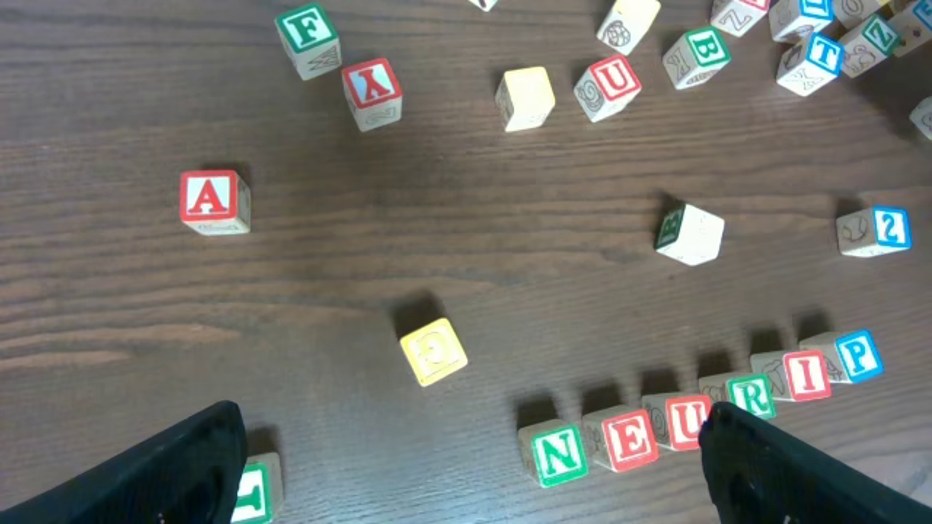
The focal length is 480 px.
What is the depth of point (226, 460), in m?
0.09
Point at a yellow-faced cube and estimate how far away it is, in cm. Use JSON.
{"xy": [434, 354], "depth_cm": 26.9}
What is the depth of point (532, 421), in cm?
30.1
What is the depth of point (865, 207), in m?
0.38
